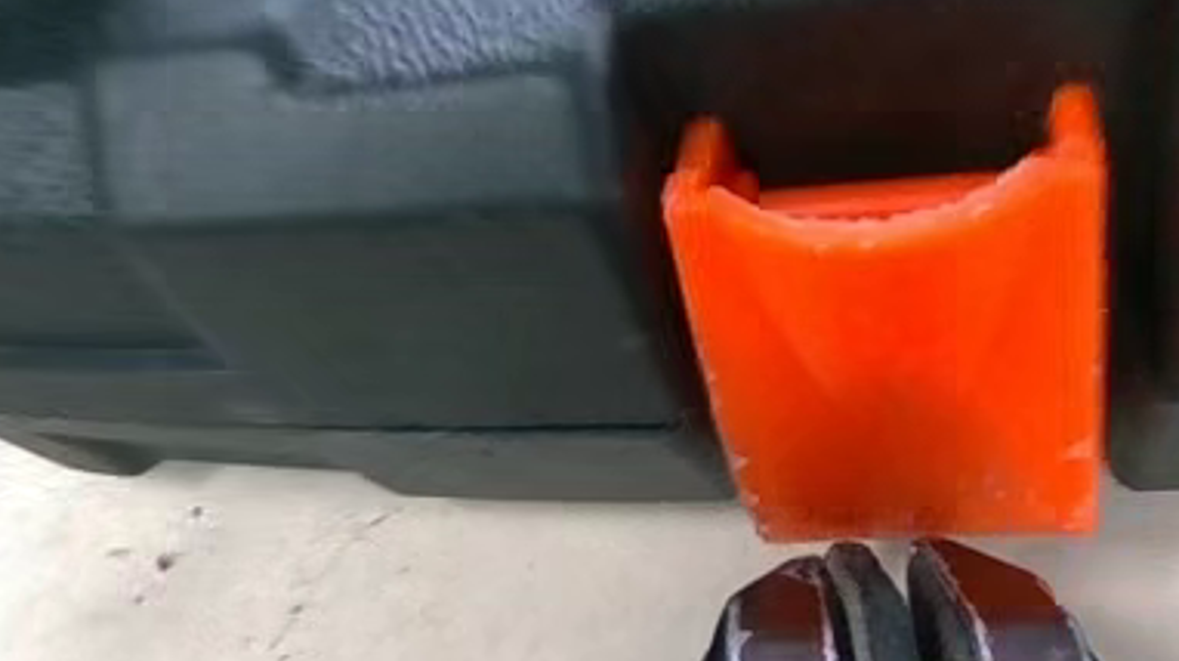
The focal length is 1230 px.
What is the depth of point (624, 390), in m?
0.085
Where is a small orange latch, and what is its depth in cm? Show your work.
Location: (899, 335)
Edges: (692, 328), (1102, 307)
Size in pixels = √((1102 − 692)² + (328 − 307)²) = 411 px
Real size ≈ 2.5 cm
Distance from the camera = focal length × real size ÷ size in pixels = 1230 × 2.5 ÷ 411 = 7.5 cm
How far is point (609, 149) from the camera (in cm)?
7.0
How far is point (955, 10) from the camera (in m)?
0.068
